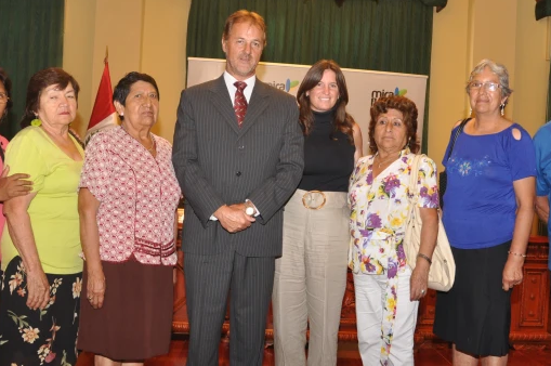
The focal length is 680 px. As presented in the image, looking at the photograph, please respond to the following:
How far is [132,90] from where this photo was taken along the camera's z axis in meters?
2.79

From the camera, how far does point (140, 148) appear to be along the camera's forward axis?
9.00 ft

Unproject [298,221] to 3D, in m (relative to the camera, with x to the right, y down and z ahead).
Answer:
(0.10, 0.17, 2.98)

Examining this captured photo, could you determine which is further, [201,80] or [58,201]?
[201,80]

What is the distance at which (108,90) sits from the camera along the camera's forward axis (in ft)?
21.6

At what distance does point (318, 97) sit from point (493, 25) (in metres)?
5.29

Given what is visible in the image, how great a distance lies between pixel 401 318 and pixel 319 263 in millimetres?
429

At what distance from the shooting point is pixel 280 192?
275 centimetres

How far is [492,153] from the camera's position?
113 inches

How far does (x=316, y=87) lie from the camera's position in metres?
3.05

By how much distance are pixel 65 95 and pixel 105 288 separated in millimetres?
790

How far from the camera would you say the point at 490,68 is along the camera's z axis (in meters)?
2.93

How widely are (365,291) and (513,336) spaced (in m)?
2.33

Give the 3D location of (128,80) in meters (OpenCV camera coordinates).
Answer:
(-0.60, -0.42, 2.82)

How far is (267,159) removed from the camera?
2825 millimetres

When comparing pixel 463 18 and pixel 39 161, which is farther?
pixel 463 18

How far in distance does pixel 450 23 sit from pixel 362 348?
18.6 feet

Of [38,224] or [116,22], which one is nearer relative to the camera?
[38,224]

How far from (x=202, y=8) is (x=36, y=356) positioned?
5579 millimetres

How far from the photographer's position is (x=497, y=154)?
2855mm

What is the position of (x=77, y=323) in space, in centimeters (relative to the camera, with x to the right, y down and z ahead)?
(-81, 57, 279)
